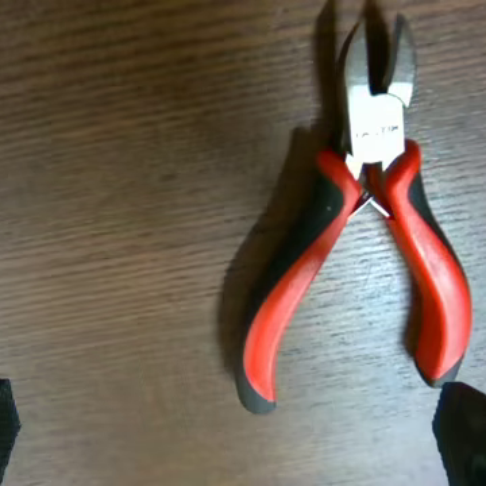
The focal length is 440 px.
<question>fingertips to the orange-handled pliers at (x=369, y=170), forward component along the approach axis only? No need to be exact.</question>
<answer>Approx. 34 millimeters.</answer>
<question>Relative to my gripper, is the orange-handled pliers at (x=369, y=170) on the left or the right?</question>
<answer>Right.</answer>
